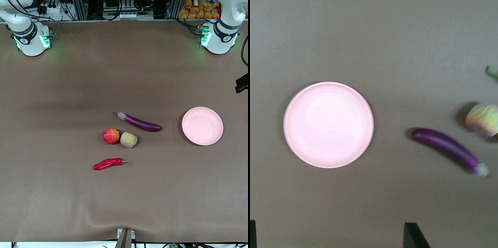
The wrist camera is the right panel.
How far sideways must you move the gripper to be aligned with the plate seen at (329, 124)? (in m)
Answer: 0.029 m left
Can you tell how far the plate seen at (329, 124) is from the camera? (in m)
Answer: Approximately 0.578 m
Vertically, in the tool's frame, how far is it from the tool tip's line to the plate seen at (329, 124)? (in m)
Answer: 0.067 m up
